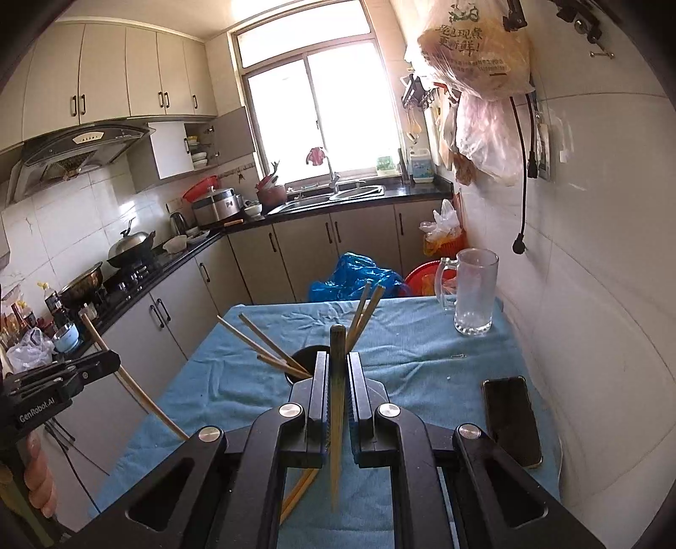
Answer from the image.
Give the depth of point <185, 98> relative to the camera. 125 cm
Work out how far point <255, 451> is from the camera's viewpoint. 6 cm
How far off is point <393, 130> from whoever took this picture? 163 cm
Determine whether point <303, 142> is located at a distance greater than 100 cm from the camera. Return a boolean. True
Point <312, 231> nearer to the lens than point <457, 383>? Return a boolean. False
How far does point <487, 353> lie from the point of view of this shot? 40 cm
